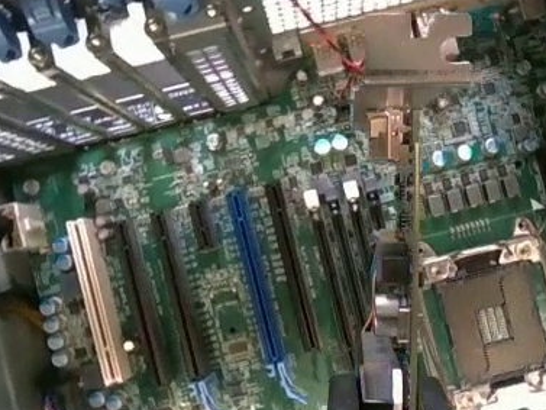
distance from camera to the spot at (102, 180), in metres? 0.317 metres.
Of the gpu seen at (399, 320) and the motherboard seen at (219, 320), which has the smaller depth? The gpu.
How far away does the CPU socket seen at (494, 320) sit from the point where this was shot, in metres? 0.286 metres.
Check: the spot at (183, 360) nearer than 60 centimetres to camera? Yes.
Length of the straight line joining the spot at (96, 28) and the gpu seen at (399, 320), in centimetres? 14.3 centimetres.
